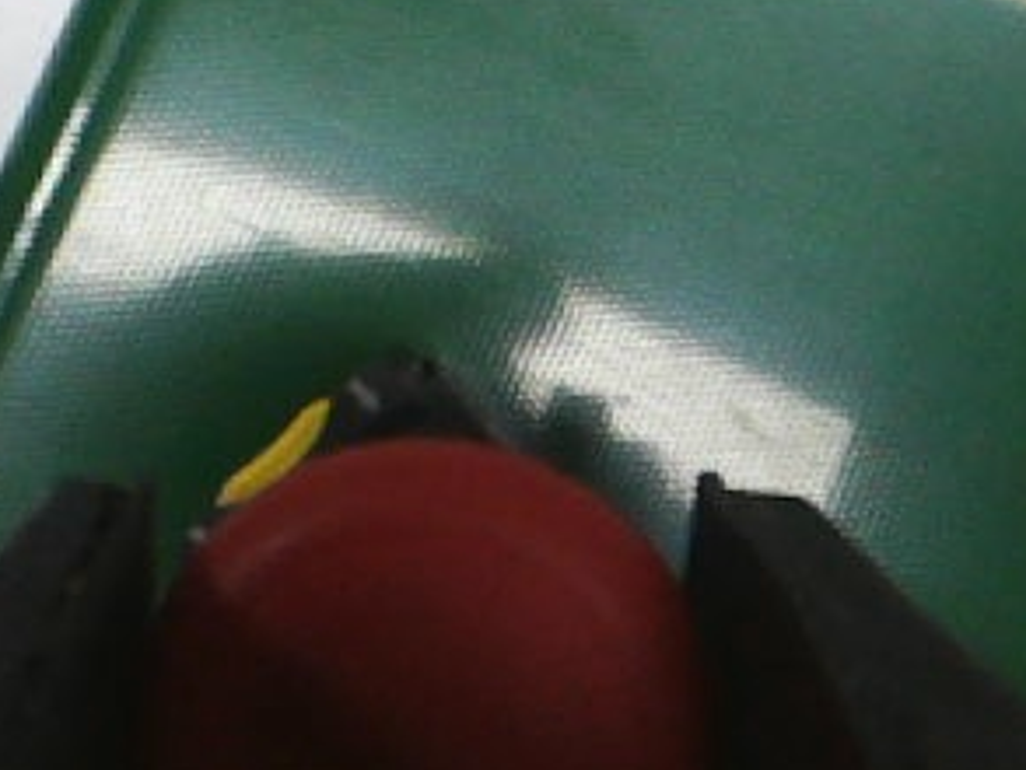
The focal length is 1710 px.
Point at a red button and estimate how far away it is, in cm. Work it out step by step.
Pixel: (425, 764)
Edge pixels: (145, 749), (702, 749)
Span in pixels = 702 - 145 = 557 px
True span: about 3.6 cm
Distance from the camera = focal length * true span / span in pixels = 1710 * 3.6 / 557 = 11.1 cm
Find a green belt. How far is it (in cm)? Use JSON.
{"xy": [954, 323], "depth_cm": 18.0}
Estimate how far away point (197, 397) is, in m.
0.179
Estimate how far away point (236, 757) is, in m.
0.110
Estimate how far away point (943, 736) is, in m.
0.087
